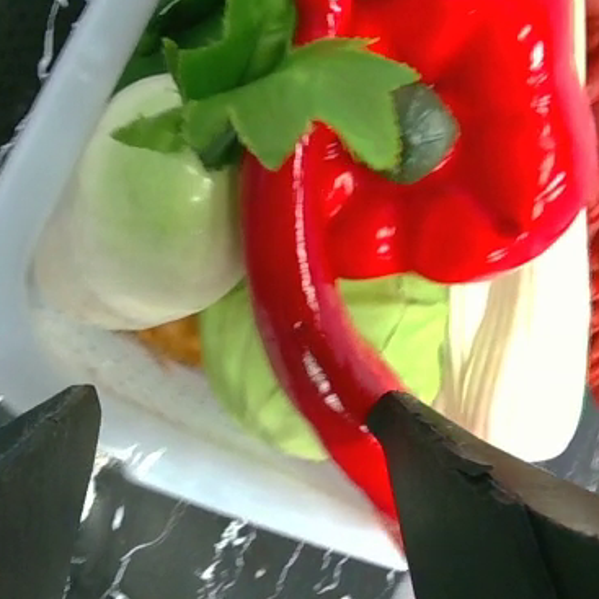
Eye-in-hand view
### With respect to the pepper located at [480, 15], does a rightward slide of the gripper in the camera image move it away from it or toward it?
toward it

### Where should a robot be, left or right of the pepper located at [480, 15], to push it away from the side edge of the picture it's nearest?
right

